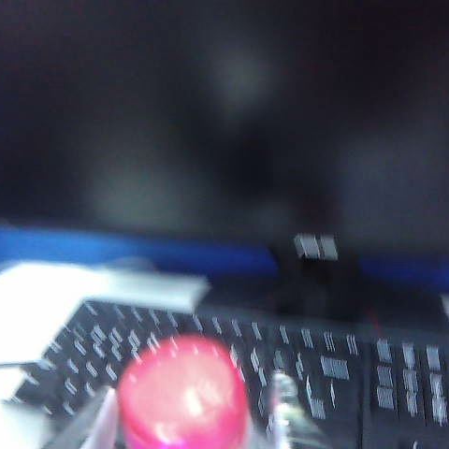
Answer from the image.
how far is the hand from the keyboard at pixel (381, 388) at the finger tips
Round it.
29 centimetres.

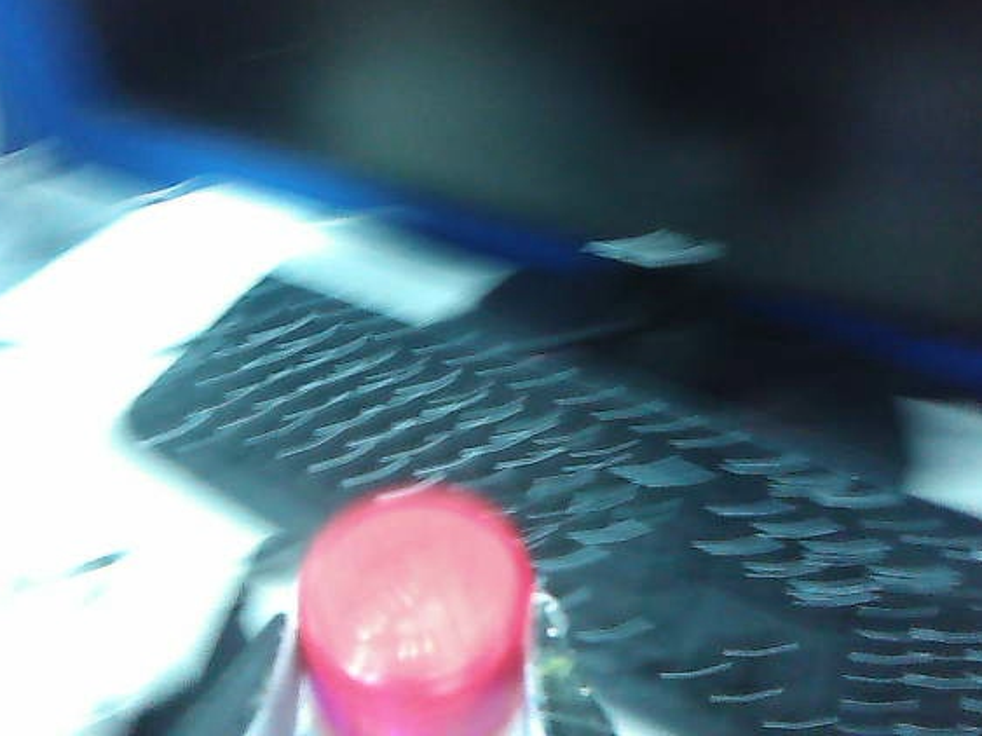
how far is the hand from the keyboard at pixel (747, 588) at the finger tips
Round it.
26 centimetres.

